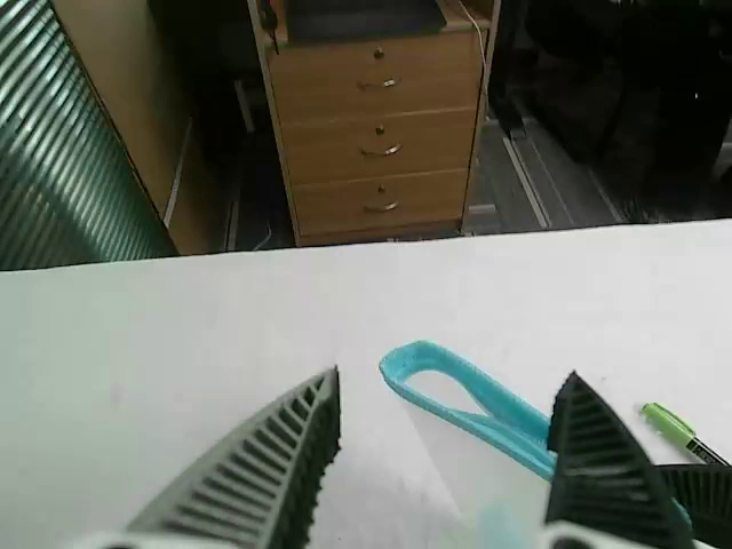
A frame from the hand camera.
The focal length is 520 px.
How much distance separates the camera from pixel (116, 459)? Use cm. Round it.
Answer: Approx. 37cm
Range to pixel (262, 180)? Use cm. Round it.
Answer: Approx. 174cm
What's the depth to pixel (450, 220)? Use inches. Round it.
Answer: Approx. 62in
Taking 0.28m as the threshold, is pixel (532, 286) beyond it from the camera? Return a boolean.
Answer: True
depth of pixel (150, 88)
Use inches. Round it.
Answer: Approx. 51in
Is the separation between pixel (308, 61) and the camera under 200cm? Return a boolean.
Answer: True
